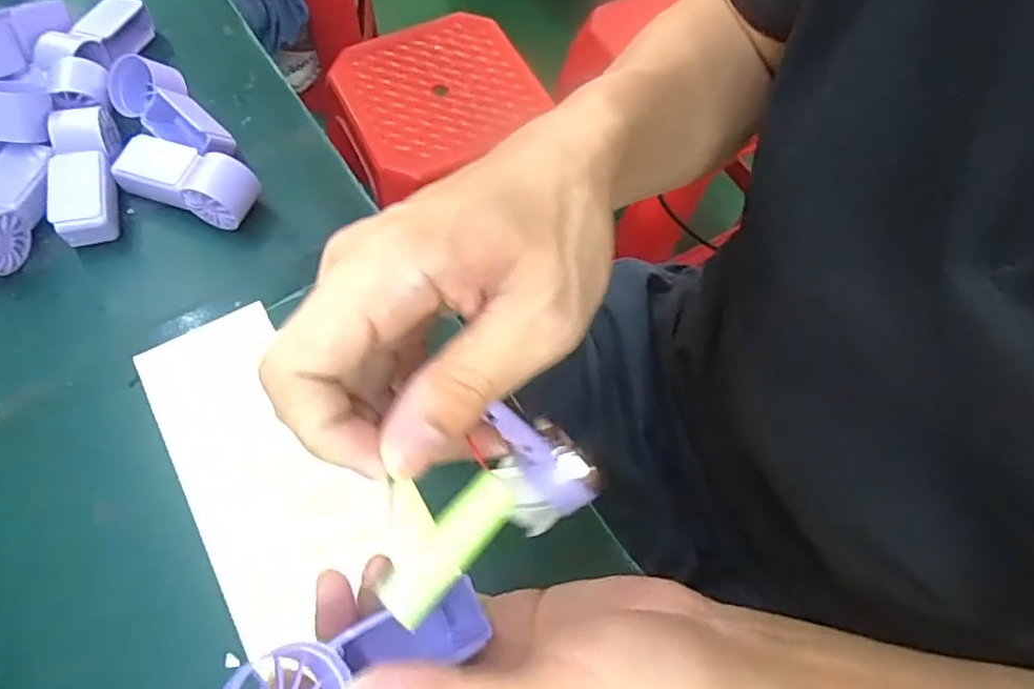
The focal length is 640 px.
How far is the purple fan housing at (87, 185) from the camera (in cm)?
40.7
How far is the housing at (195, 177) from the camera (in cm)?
41.4
